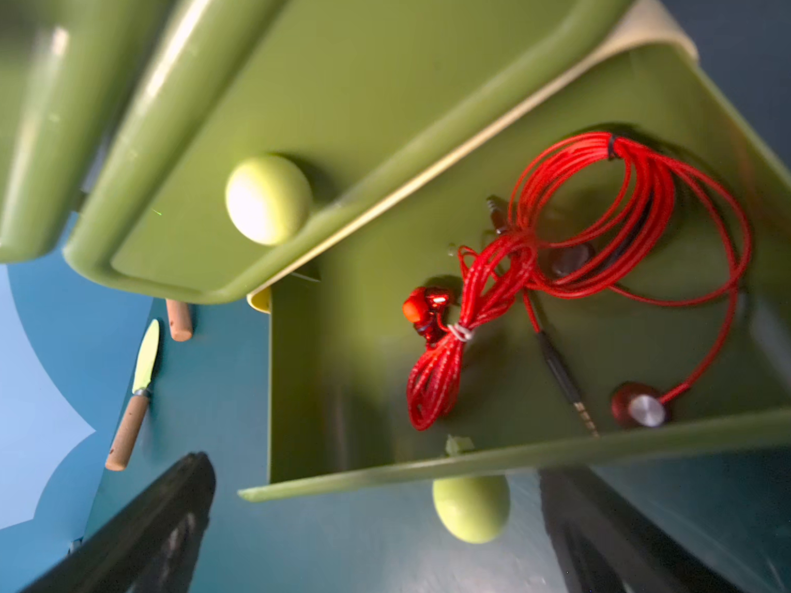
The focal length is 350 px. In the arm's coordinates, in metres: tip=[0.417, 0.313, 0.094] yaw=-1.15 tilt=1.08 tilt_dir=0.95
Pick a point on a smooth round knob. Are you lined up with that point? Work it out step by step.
Smooth round knob: at (268, 191)
Spot straight below the gripper: (473, 471)
Offset right in the image ≈ 0.003 m
Offset up in the image ≈ 0.065 m
Image right, in the arm's axes = (cos(yaw), sin(yaw)) = (cos(-1.15), sin(-1.15)) = (0.408, -0.913)
Image up, in the arm's axes = (-sin(yaw), cos(yaw)) = (0.913, 0.408)
Move = offset right × image right + offset up × image up = 0.003 × (0.408, -0.913) + 0.065 × (0.913, 0.408) = (0.061, 0.024) m
Target = tip + move = (0.417, 0.313) + (0.061, 0.024) = (0.478, 0.337) m
Length of the move = √(0.061² + 0.024²) = 0.066 m
Lined up (within 0.02 m)? 0.066 ≥ 0.02, so no
